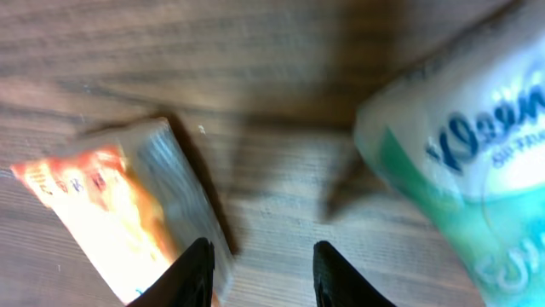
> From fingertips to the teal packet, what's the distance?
6.4 cm.
